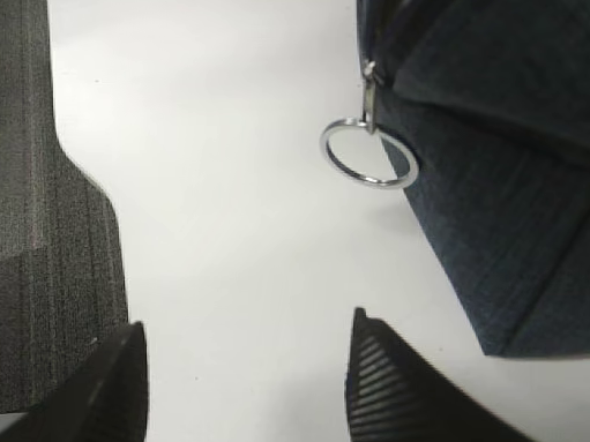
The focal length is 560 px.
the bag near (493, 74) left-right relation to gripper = right
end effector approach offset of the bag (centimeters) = 1.4
